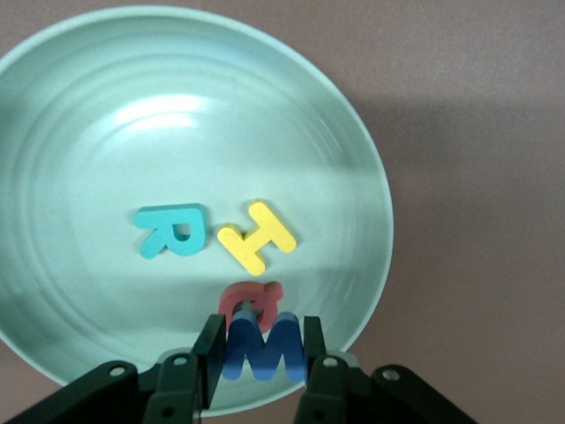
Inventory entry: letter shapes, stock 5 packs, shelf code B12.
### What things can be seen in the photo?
There is a pale green plate, four colored foam-like letter shapes, and a black gripper on a brownish surface.

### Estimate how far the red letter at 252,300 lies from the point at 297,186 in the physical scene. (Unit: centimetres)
about 7cm

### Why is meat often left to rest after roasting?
Resting lets the juices settle back into the meat so fewer run out when it is cut.

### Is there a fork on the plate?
No, there is no fork on the plate.

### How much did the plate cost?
Can't tell from the photo.

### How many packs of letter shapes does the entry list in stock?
The entry lists 5 packs in stock.

